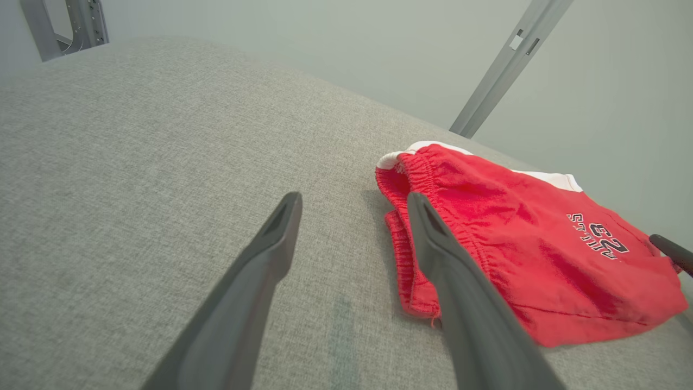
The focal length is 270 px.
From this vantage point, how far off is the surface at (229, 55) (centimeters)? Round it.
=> 32 cm.
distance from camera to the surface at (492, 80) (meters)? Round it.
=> 0.59 m.
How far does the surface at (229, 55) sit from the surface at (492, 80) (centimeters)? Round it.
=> 55 cm.
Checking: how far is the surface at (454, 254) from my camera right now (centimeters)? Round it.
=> 8 cm.
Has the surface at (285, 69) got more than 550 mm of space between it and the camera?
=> No.
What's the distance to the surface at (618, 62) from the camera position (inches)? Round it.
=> 20 in.
